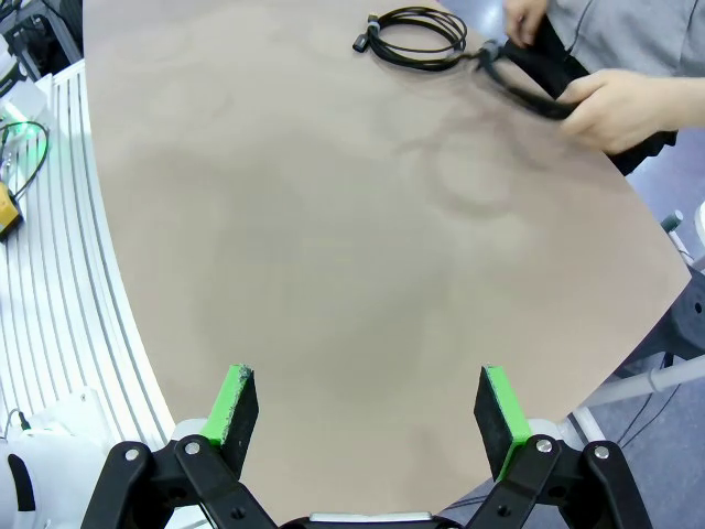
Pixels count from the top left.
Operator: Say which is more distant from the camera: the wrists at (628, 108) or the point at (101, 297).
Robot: I think the point at (101, 297).
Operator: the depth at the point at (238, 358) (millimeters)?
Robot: Somewhere near 340mm.
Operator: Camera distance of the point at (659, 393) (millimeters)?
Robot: Somewhere near 1169mm.
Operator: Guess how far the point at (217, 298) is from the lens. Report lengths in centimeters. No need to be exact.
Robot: It's 36cm away.
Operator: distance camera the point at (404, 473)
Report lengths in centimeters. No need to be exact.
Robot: 31cm or so.
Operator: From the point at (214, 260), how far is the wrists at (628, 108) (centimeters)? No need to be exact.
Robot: They're about 45cm apart.
